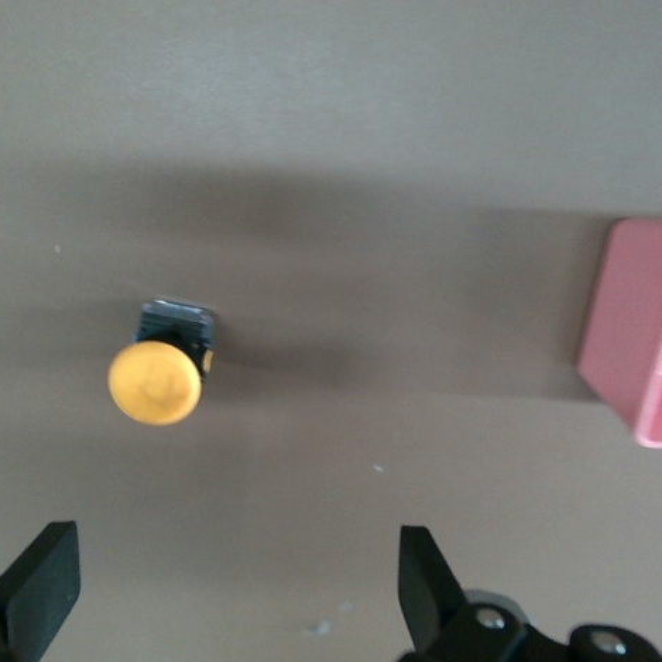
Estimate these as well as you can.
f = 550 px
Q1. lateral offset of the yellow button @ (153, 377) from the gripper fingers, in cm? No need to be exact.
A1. 4 centimeters to the left

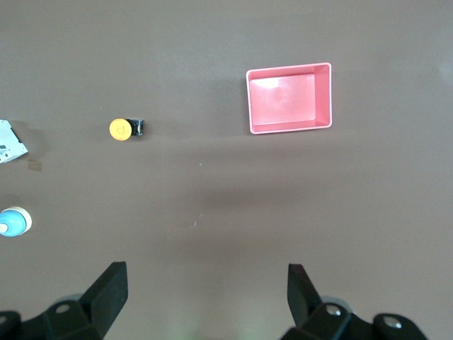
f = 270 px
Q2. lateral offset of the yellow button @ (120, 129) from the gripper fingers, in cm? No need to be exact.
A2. 17 centimeters to the left

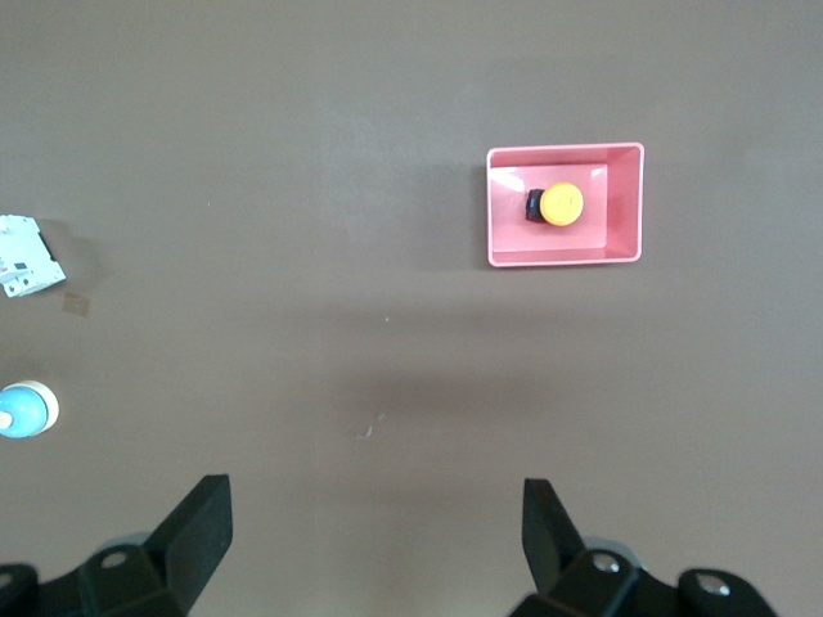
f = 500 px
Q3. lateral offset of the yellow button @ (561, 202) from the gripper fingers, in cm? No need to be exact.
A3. 15 centimeters to the right

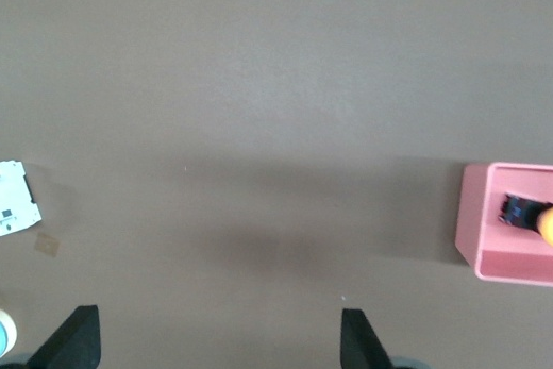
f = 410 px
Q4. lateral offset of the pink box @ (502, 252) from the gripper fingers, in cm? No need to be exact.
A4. 28 centimeters to the right

